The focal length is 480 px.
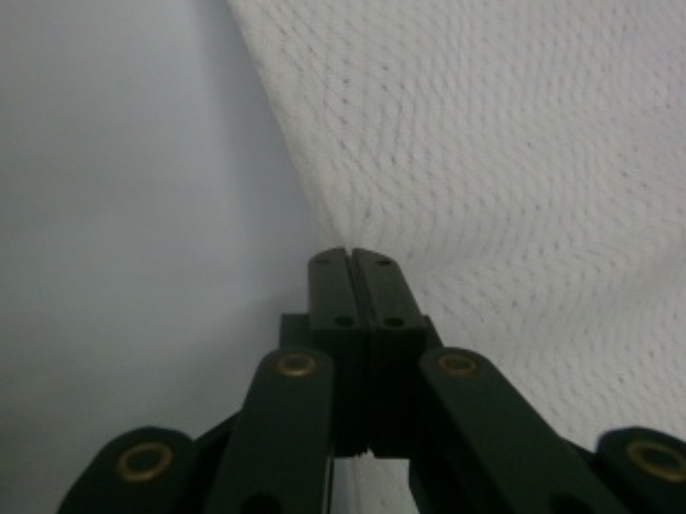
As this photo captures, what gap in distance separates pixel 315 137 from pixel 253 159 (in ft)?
0.078

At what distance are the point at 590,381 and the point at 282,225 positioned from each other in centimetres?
11.1

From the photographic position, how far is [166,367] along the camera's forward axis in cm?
12.4

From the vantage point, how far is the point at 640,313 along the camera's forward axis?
0.569 ft

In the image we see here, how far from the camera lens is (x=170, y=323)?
0.413ft

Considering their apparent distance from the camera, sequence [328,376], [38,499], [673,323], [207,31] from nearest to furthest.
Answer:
[328,376] → [38,499] → [207,31] → [673,323]

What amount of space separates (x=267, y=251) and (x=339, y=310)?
0.058 m

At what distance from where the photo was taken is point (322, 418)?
60mm

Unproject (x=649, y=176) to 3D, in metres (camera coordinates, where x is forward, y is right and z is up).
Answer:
(0.182, 0.111, 0.029)

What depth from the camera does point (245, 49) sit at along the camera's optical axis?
13.7cm

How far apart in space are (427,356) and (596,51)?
0.156 metres

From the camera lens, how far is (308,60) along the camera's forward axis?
127mm

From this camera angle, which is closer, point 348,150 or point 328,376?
point 328,376

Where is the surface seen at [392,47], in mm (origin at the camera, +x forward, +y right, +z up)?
(138, 14, 60)

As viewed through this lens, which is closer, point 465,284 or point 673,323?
point 465,284

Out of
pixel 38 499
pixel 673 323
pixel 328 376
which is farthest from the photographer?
pixel 673 323

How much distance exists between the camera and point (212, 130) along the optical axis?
135mm

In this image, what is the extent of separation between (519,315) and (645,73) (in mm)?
114

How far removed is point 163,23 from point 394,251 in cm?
9.4

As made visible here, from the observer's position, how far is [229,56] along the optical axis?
13.8 cm

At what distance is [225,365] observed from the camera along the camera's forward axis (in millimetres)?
130

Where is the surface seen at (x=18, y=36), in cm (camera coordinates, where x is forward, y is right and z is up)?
(12.1, -8.8, 6.0)
